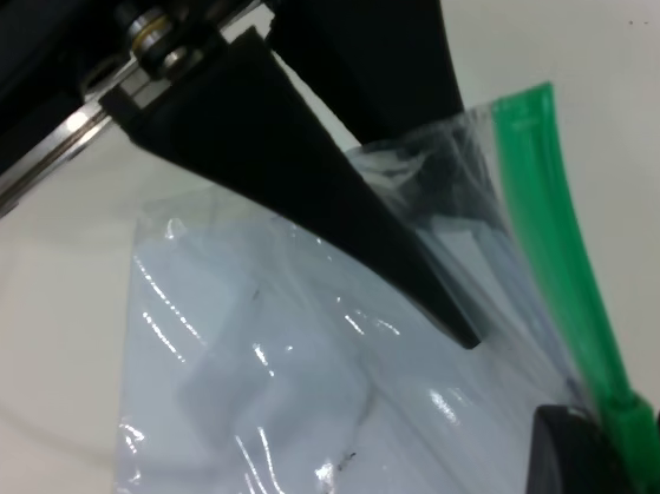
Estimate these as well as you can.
Depth reading at the surface at (x=554, y=426)? Report lengths in cm. 11.4 cm
Straight-line distance, the surface at (x=554, y=426) to the surface at (x=325, y=175)? Report lengths in cm. 5.6 cm
What distance is the surface at (x=200, y=206) from the camera at? Report lengths in cm. 29.3 cm
At what distance from the camera does the surface at (x=531, y=22) appear? Report lengths in cm. 30.4 cm
